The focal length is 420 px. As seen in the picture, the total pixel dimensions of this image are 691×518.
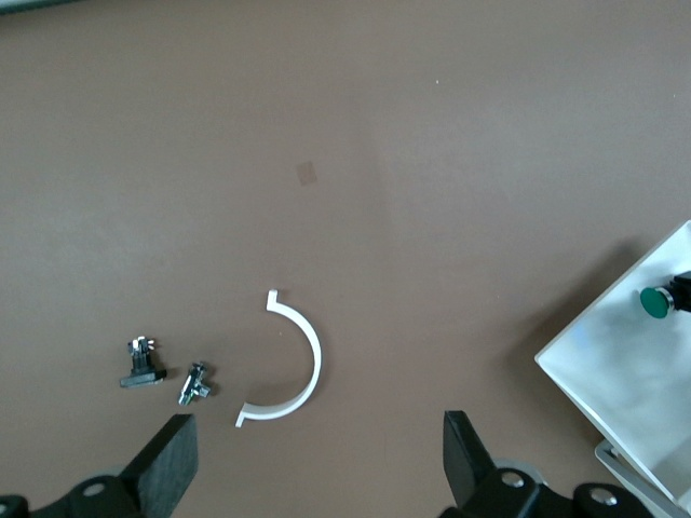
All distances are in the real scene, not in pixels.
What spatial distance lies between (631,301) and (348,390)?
383 mm

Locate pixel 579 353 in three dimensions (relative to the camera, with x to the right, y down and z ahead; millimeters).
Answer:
(294, 115, 530)

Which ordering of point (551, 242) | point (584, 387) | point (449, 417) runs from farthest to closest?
point (551, 242) > point (584, 387) > point (449, 417)

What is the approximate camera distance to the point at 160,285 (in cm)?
58.1

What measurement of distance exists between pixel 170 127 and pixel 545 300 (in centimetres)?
56.9

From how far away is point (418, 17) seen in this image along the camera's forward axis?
0.553 meters

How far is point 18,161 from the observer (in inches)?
22.37

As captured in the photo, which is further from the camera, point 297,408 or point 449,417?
point 297,408

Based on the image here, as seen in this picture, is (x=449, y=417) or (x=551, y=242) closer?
(x=449, y=417)

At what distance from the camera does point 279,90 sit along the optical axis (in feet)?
1.841

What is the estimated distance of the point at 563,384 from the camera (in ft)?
1.634

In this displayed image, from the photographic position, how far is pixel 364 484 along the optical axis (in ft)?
1.971

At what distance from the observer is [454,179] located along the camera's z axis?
0.569 metres

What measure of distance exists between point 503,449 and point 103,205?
2.165 feet

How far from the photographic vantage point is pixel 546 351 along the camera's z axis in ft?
1.675

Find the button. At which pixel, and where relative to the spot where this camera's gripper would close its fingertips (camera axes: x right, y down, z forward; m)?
(654, 302), offset (0.373, -0.016, 0.327)

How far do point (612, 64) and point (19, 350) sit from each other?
0.909 meters

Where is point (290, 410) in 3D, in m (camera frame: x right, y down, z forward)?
(-0.080, 0.204, 0.579)
